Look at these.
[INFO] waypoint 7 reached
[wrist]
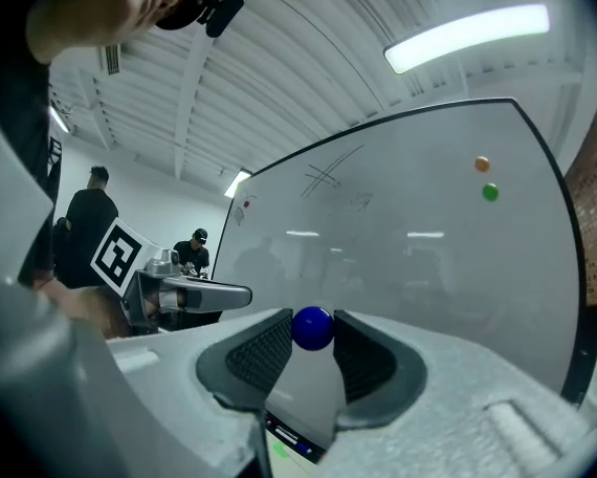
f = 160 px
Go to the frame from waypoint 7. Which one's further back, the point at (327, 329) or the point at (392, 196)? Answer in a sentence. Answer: Looking at the point at (327, 329) and the point at (392, 196), the one further back is the point at (392, 196).
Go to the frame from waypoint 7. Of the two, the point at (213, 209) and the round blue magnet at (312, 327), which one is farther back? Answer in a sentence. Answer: Of the point at (213, 209) and the round blue magnet at (312, 327), the more distant from the viewpoint is the point at (213, 209).
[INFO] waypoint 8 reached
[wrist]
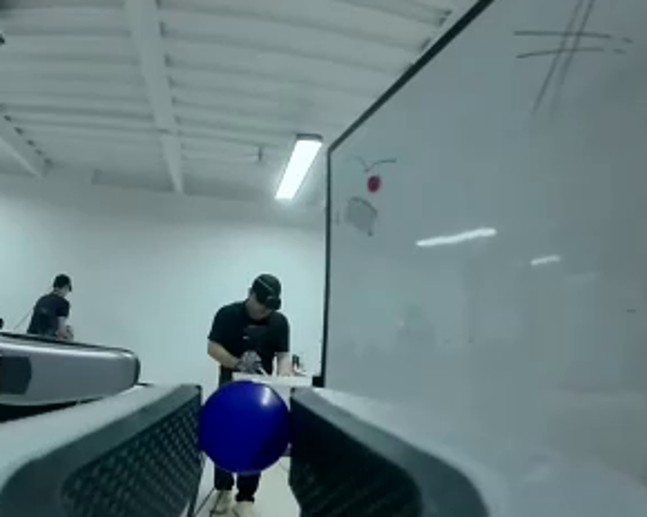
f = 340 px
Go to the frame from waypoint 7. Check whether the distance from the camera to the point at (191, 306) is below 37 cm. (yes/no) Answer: Yes.
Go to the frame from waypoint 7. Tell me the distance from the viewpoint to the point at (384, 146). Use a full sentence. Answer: The camera's distance to the point at (384, 146) comes out to 32.3 cm.
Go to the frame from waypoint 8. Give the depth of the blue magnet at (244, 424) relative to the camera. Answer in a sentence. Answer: Along the camera's viewing axis, the blue magnet at (244, 424) is 9.8 cm out.
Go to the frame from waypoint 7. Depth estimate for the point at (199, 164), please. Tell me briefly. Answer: The depth of the point at (199, 164) is 270.0 cm.
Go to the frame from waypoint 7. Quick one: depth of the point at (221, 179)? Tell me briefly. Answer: The point at (221, 179) sits 319.3 cm from the camera.
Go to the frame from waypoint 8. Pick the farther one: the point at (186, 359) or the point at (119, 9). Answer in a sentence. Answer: Seen from the camera, of the point at (186, 359) and the point at (119, 9) the further one is the point at (186, 359).
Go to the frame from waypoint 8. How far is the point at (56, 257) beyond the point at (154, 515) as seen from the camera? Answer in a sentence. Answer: The camera's distance to the point at (56, 257) is greater than its distance to the point at (154, 515) by 300.3 cm.
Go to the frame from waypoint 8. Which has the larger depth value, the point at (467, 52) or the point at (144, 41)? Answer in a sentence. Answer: Between the point at (467, 52) and the point at (144, 41), the object deeper in the scene is the point at (144, 41).
